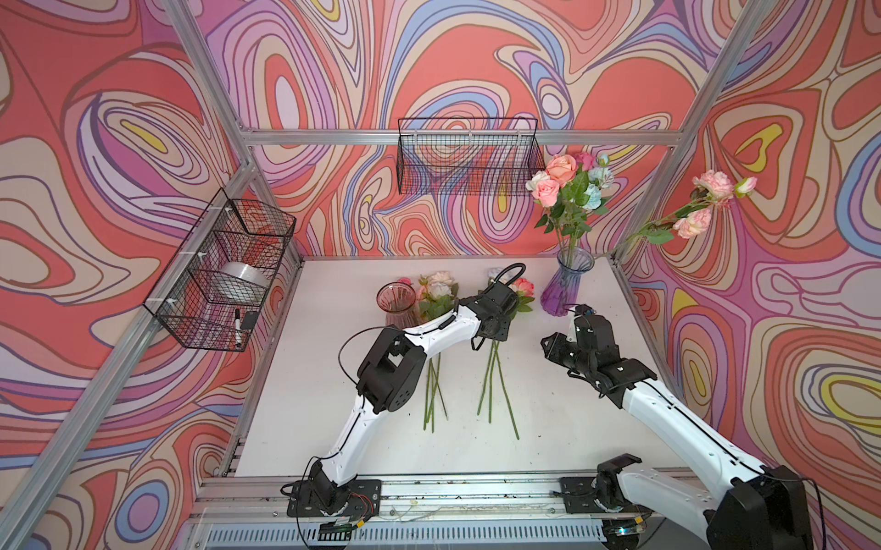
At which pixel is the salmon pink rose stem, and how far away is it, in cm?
(561, 168), 77.9 cm
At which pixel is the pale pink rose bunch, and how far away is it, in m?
(711, 188), 0.671 m
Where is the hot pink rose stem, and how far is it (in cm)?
(586, 161), 88.1 cm
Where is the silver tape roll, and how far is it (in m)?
(237, 274), 0.751 m
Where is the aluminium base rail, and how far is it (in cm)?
(520, 511), 73.8 cm
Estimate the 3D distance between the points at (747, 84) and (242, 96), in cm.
118.3
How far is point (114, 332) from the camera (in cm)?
58.5
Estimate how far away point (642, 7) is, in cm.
73.7
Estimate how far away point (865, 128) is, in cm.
53.5
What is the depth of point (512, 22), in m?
0.76
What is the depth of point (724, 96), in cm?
81.4
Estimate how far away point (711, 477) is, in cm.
43.9
